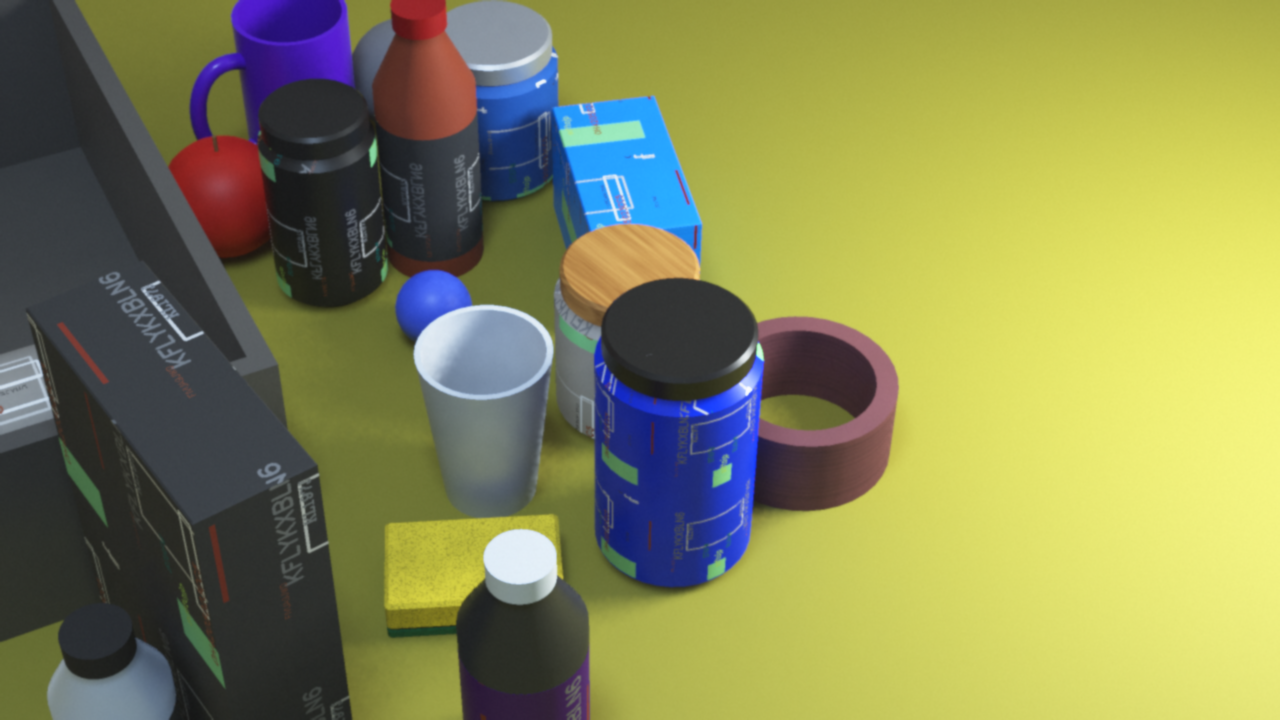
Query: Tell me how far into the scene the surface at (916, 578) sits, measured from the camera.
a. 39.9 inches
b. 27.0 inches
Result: a
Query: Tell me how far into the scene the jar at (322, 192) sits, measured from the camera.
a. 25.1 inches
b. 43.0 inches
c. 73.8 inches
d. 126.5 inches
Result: b
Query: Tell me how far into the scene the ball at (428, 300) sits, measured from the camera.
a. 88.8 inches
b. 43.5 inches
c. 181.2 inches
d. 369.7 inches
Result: b
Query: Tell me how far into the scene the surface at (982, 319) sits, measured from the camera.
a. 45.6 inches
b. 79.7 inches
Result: a
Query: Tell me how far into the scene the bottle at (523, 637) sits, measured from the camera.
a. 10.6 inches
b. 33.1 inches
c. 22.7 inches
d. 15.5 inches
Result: b
